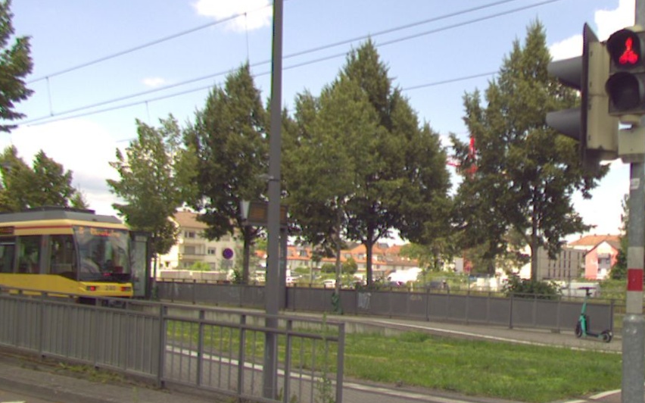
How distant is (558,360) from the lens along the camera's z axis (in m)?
13.5

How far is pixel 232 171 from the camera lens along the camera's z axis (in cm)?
4530

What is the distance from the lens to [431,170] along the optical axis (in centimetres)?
3733

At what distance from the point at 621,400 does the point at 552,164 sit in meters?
22.5

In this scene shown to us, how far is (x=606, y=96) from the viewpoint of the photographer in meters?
5.13

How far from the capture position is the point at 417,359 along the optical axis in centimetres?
1331

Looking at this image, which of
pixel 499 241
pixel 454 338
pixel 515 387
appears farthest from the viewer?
pixel 499 241

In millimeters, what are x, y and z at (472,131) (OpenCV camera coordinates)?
(6228, -2808, 30916)

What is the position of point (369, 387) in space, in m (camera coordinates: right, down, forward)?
(0.62, 2.33, 9.57)

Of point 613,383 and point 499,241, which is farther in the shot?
point 499,241

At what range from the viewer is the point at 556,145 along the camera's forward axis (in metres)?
30.3

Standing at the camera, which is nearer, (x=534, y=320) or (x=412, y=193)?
(x=534, y=320)

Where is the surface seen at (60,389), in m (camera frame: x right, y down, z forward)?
(-2.96, 2.10, 8.90)

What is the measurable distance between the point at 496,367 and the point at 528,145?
779 inches

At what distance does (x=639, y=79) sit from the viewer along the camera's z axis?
4.79 metres

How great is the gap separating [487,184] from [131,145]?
581 inches

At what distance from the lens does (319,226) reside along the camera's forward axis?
40679 mm

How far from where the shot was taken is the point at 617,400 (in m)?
8.90

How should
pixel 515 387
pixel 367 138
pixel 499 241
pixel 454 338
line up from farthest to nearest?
pixel 499 241 > pixel 367 138 > pixel 454 338 > pixel 515 387

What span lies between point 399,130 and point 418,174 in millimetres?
2917

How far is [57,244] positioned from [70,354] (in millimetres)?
20662

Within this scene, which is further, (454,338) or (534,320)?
(534,320)

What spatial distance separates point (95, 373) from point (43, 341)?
1.52m
